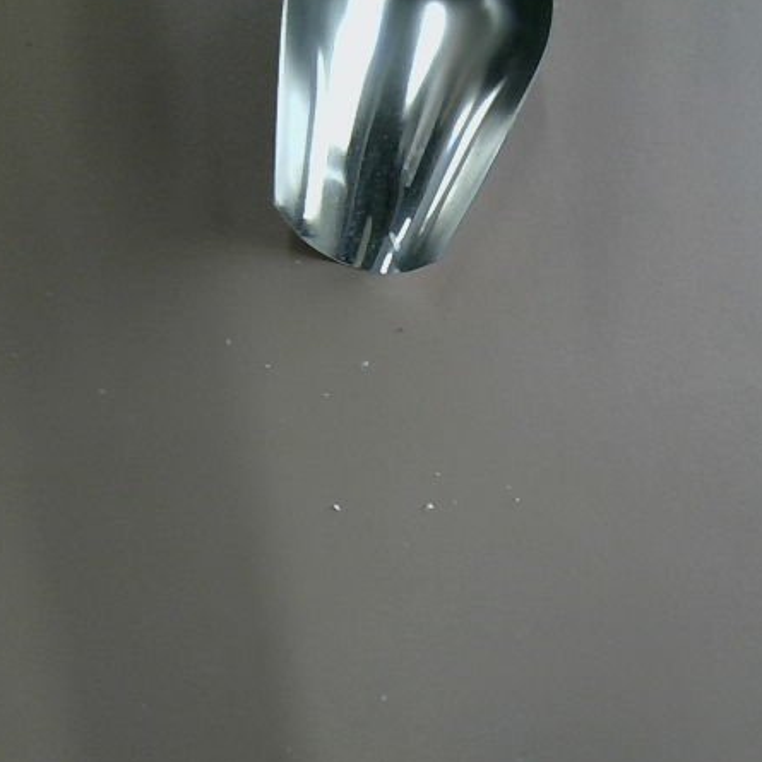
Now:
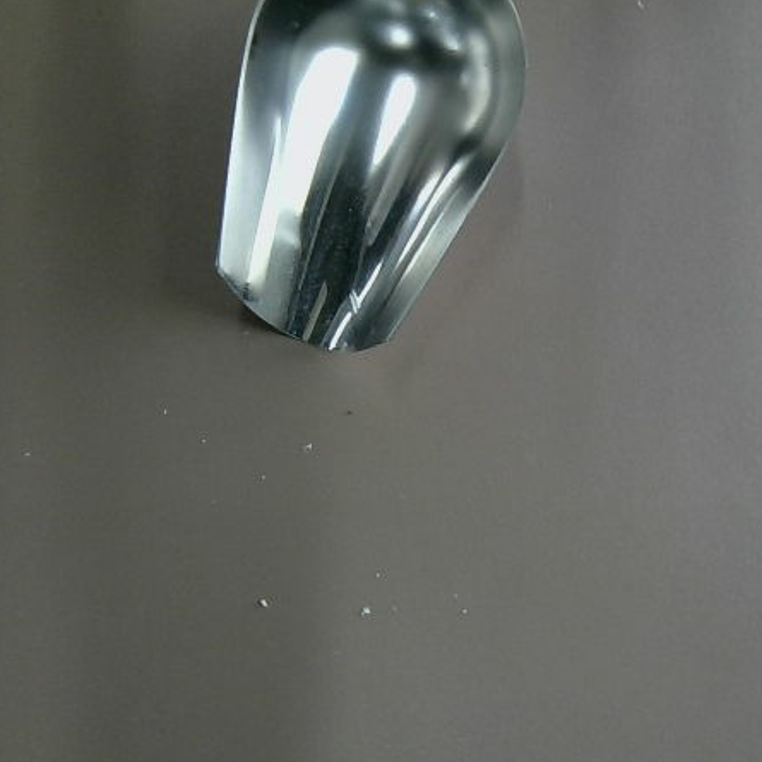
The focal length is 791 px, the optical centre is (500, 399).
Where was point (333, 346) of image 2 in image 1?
[384, 269]
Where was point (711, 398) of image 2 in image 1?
[726, 292]
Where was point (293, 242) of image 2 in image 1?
[339, 173]
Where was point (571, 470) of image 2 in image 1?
[605, 367]
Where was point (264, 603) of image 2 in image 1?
[337, 507]
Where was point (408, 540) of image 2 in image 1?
[463, 441]
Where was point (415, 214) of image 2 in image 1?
[454, 139]
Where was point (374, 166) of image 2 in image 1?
[411, 96]
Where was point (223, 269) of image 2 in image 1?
[278, 203]
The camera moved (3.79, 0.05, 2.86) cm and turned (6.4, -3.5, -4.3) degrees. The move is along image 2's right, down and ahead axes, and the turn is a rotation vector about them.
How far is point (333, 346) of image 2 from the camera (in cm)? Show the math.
In image 1: (384, 269)
Lens distortion: small
Corrected for the turn = (384, 269) rotated by (-6.4, 3.5, 4.3) degrees = (441, 353)
Parallax in x = 441 − 333 = 108 px
Pixels from centre = 441 − 500 = -59 px
Depth = (focal length × move right − pixels from centre × move ahead) ÷ parallax = (791 × 3.79 − (-59) × 2.86) ÷ 108 = (2997.89 − (-168.74)) ÷ 108 = 3166.63 ÷ 108 = 29.3 cm
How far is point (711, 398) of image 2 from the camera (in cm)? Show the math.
In image 1: (726, 292)
Lens distortion: small
Corrected for the turn = (726, 292) rotated by (-6.4, 3.5, 4.3) degrees = (782, 399)
Parallax in x = 782 − 711 = 71 px
Pixels from centre = 782 − 500 = 282 px
Depth = (focal length × move right − pixels from centre × move ahead) ÷ parallax = (791 × 3.79 − 282 × 2.86) ÷ 71 = (2997.89 − 806.52) ÷ 71 = 2191.37 ÷ 71 = 30.9 cm
